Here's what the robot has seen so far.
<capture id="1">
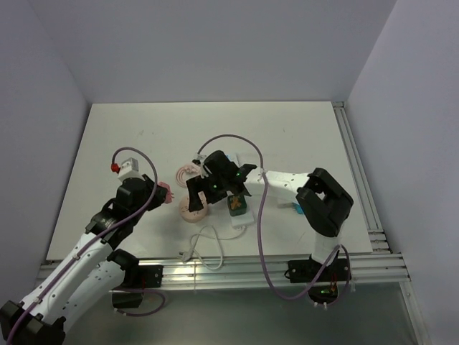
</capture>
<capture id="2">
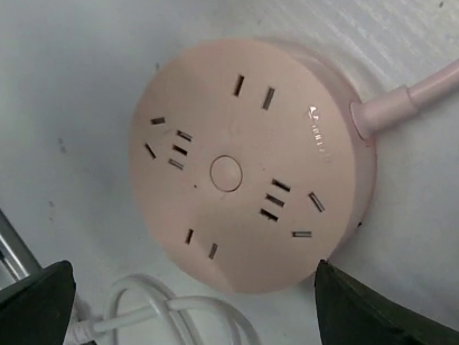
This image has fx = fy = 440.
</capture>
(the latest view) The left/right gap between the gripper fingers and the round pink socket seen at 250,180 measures 2.1cm to the right.
